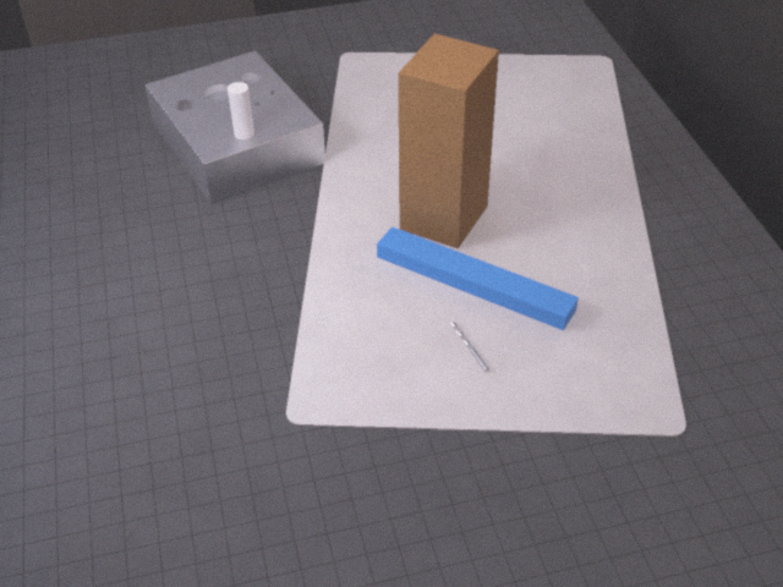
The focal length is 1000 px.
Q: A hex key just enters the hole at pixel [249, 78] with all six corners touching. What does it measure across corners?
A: 26 mm
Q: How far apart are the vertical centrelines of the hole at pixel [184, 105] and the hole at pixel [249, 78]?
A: 97 mm
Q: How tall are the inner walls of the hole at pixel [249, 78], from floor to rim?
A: 10 mm
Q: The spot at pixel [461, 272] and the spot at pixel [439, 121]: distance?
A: 166 mm
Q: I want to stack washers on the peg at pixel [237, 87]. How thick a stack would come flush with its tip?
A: 65 mm
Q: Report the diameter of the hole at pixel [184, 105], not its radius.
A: 24 mm
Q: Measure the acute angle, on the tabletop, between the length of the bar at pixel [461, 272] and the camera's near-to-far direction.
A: 59°
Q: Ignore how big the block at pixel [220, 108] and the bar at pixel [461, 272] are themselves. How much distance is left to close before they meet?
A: 169 mm
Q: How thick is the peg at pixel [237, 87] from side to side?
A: 24 mm
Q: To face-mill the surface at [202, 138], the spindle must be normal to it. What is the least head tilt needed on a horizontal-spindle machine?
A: 90°
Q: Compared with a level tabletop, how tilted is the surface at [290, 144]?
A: 90°
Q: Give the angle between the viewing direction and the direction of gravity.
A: 45°
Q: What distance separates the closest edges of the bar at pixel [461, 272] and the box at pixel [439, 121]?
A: 19 mm
